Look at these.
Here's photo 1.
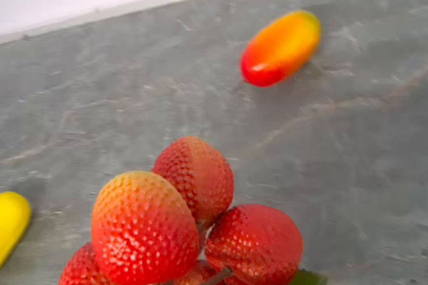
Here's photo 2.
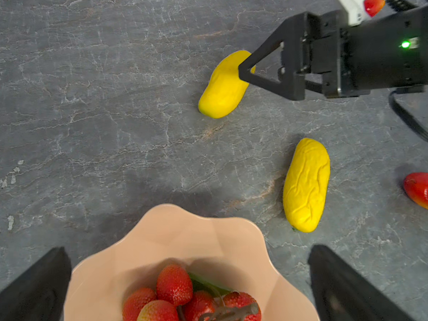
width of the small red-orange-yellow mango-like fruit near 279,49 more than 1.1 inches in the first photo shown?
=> Yes
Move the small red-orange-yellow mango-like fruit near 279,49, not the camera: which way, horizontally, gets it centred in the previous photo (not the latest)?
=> Left
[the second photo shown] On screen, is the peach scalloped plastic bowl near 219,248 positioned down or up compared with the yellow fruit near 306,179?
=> Down
